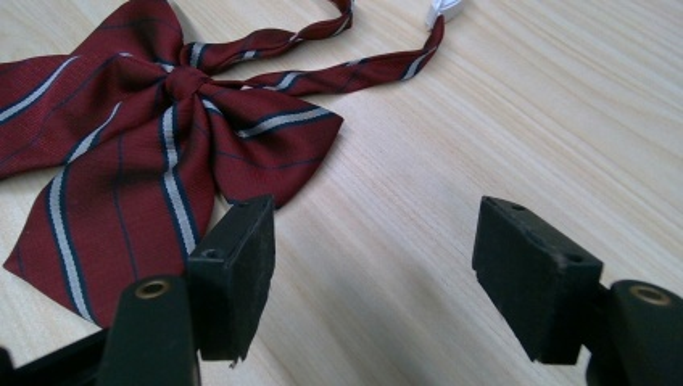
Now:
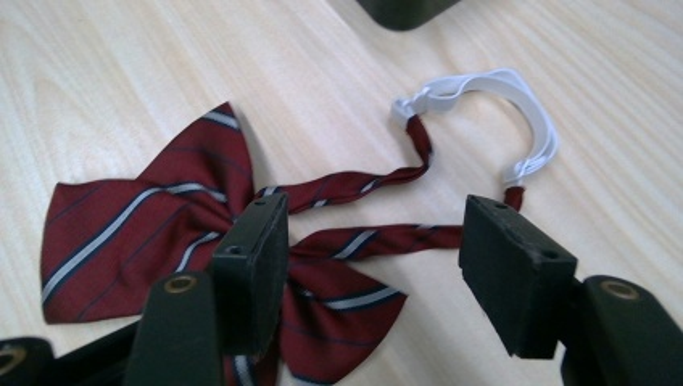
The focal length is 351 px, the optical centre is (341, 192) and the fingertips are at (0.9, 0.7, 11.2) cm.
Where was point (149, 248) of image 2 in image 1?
[73, 100]
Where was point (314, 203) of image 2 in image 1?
[244, 53]
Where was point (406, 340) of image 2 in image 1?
[351, 166]
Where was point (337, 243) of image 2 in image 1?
[269, 83]
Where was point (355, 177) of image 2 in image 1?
[278, 33]
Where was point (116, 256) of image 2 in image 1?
[38, 115]
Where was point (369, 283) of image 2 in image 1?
[301, 104]
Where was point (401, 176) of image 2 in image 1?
[321, 28]
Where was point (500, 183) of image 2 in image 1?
[424, 31]
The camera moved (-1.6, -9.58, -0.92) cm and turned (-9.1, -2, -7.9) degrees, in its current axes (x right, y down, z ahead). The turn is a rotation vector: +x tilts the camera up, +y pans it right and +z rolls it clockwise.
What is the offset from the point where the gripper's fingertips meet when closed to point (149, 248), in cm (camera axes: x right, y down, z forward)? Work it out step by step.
Match in image 1: (73, 100)
Lens distortion: small
With the camera's turn undone = (73, 100) rotated by (9.1, 2, 7.9) degrees = (95, 3)
Disparity in y = 3 - 248 = -245 px
Pixels from centre = 3 - 192 = -189 px
Depth = (focal length · move down - pixels from centre · move ahead) / disparity = (351 · (-9.58) - (-189) · (-0.92)) / (-245) = (-3362.58 - 173.88) / (-245) = -3536.46 / (-245) = 14.4 cm
Right of the camera = (x - centre x) · depth / focal length = (149 - 341) · 14.4 / 351 = -7.9 cm
Down from the camera = (y - centre y) · depth / focal length = (248 - 192) · 14.4 / 351 = 2.3 cm
Offset = (right, down, depth) - fingertips = (-7.9, 2.3, 14.4) - (0.9, 0.7, 11.2) = (-8.8, 1.6, 3.2) cm
Between the fingers? no
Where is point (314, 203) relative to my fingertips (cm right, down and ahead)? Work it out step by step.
Match in image 1: (244, 53)
Lens distortion: small
With the camera's turn undone = (244, 53) rotated by (9.1, 2, 7.9) degrees = (275, -27)
Disparity in y = -27 - 203 = -230 px
Pixels from centre = -27 - 192 = -219 px
Depth = (focal length · move down - pixels from centre · move ahead) / disparity = (351 · (-9.58) - (-219) · (-0.92)) / (-230) = (-3362.58 - 201.48) / (-230) = -3564.06 / (-230) = 15.5 cm
Right of the camera = (x - centre x) · depth / focal length = (314 - 341) · 15.5 / 351 = -1.2 cm
Down from the camera = (y - centre y) · depth / focal length = (203 - 192) · 15.5 / 351 = 0.5 cm
Offset = (right, down, depth) - fingertips = (-1.2, 0.5, 15.5) - (0.9, 0.7, 11.2) = (-2.1, -0.2, 4.3) cm
Between the fingers? no
